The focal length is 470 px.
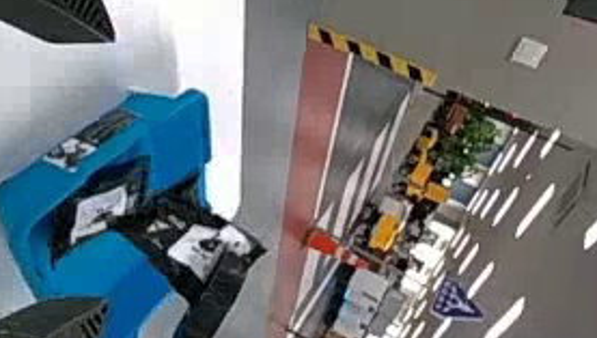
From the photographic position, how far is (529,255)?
20.527ft

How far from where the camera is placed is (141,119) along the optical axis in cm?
43.5

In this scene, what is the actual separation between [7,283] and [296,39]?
7.948 feet

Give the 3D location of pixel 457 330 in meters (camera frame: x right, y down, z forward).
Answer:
(2.421, 2.467, 7.166)

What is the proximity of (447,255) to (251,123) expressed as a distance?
298.92 inches

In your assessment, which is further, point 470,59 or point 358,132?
point 358,132

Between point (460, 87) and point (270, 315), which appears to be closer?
point (460, 87)

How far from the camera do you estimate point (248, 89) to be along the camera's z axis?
243.9 cm

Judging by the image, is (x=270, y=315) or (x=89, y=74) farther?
(x=270, y=315)

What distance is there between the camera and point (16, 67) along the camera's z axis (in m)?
0.360

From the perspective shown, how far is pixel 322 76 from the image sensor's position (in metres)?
3.358

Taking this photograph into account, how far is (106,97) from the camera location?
1.508 ft

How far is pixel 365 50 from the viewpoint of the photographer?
262.4 cm

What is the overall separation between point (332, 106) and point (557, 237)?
3590 mm

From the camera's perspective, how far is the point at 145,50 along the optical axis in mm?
484

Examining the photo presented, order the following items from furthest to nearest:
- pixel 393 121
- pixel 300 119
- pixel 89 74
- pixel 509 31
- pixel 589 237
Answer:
1. pixel 393 121
2. pixel 589 237
3. pixel 300 119
4. pixel 509 31
5. pixel 89 74

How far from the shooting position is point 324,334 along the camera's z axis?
841.1 cm

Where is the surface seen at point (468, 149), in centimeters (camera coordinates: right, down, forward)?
(384.3, -44.1, 1070.2)

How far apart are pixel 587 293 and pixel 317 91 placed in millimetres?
3183

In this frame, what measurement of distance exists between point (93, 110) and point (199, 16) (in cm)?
17.3

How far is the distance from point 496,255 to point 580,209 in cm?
217.3

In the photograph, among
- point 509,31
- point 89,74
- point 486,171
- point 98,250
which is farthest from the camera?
point 486,171

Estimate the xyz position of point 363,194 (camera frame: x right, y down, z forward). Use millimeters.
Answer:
(1022, 413, 7496)
